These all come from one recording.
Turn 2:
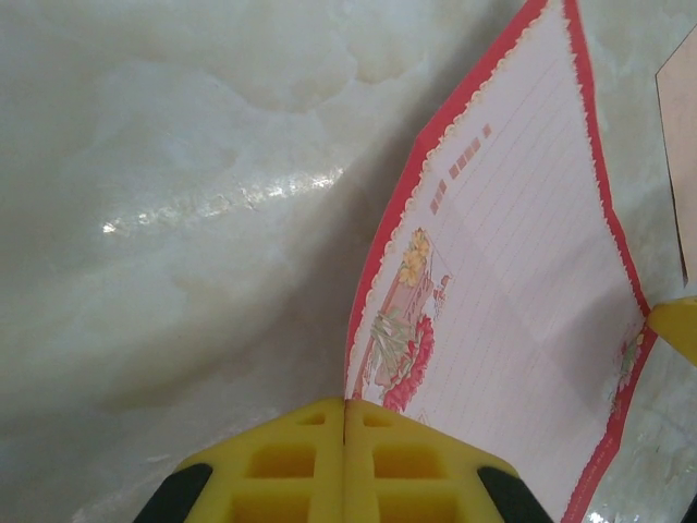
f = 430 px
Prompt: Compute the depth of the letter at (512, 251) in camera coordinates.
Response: roughly 17.1 cm

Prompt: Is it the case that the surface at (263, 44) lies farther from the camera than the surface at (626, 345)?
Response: no

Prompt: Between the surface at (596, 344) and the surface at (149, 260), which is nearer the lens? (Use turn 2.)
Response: the surface at (149, 260)

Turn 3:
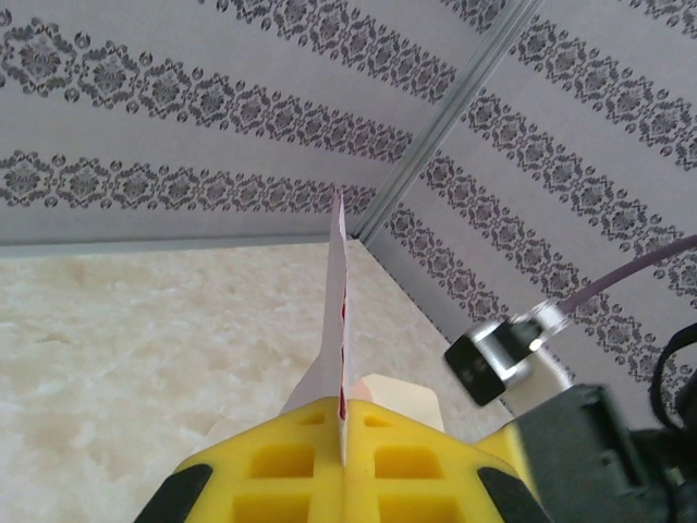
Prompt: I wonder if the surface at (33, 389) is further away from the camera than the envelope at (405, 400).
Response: no

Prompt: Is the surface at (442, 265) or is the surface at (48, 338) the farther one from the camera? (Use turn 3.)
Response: the surface at (442, 265)

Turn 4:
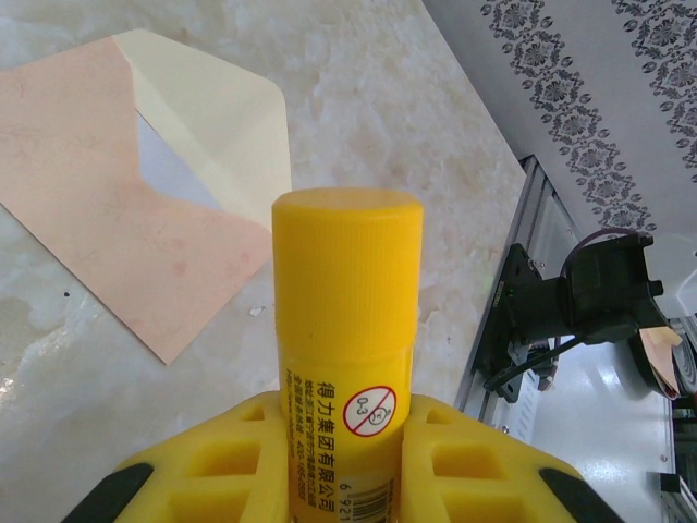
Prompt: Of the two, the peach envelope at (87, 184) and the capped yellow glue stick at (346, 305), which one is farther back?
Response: the peach envelope

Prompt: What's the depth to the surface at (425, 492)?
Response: roughly 5.9 cm

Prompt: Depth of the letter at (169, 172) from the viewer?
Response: roughly 25.5 cm

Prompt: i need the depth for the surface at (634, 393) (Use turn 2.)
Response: roughly 27.4 cm

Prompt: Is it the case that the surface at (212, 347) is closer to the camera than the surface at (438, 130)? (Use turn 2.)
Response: yes

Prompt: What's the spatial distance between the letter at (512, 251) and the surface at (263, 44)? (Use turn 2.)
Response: roughly 12.1 cm

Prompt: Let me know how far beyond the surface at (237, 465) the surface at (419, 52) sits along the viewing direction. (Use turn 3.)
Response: roughly 61.5 cm

